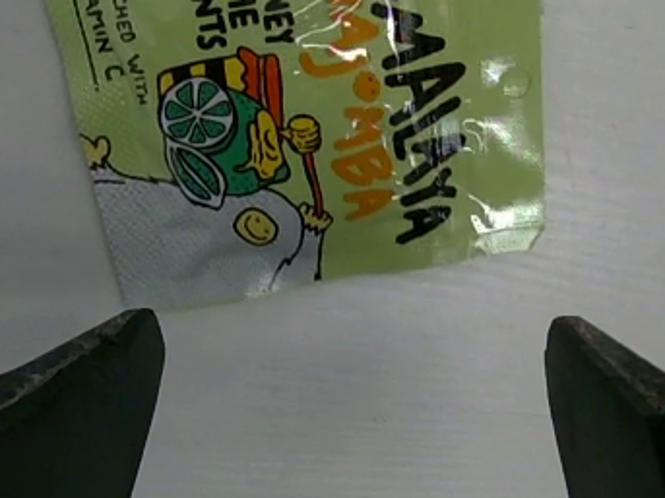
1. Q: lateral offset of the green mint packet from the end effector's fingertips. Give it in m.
0.011 m left.
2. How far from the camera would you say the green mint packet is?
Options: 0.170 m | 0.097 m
0.170 m
